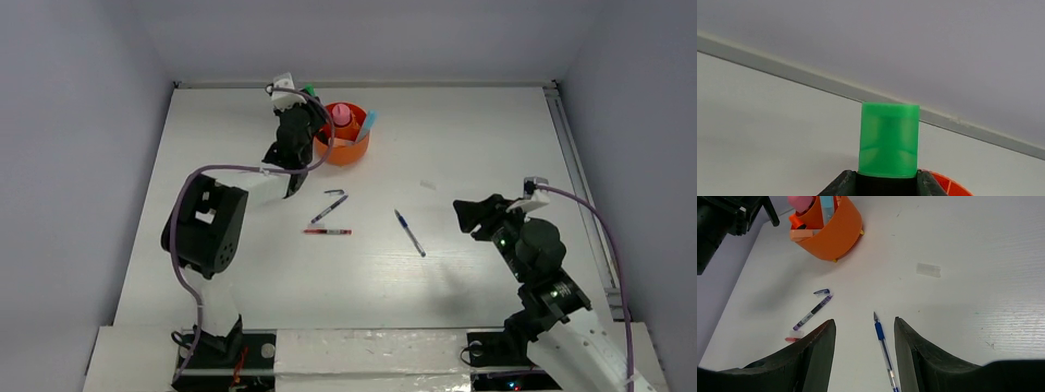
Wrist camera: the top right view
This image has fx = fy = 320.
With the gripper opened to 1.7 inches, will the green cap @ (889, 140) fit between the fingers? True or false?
True
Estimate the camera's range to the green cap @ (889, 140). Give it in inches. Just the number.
5.2
